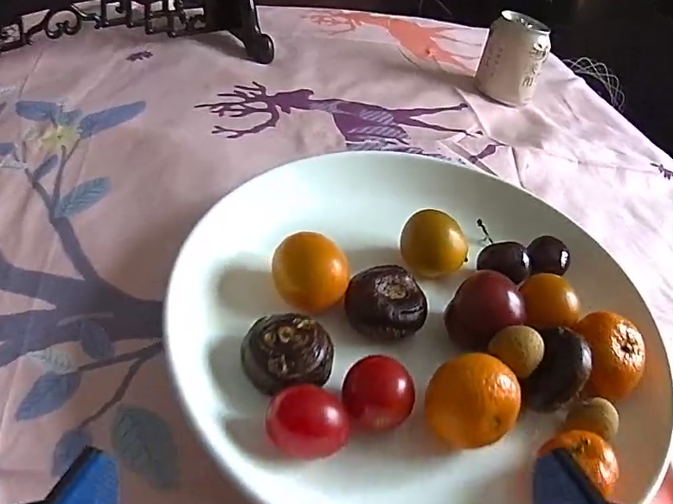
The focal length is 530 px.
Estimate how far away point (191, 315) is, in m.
0.228
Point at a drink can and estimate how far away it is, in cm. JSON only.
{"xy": [517, 43], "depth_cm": 45.2}
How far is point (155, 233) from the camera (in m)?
0.292
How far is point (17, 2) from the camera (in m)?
0.366
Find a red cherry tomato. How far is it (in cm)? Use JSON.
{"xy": [377, 391], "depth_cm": 20.9}
